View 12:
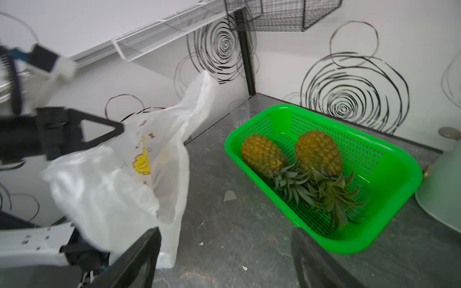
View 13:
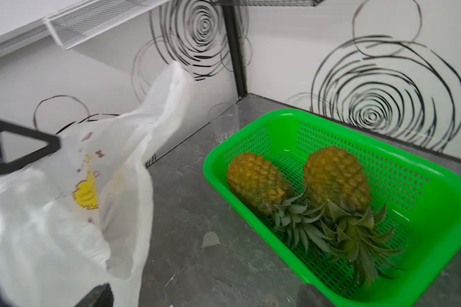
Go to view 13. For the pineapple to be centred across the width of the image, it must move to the left.
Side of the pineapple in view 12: right.
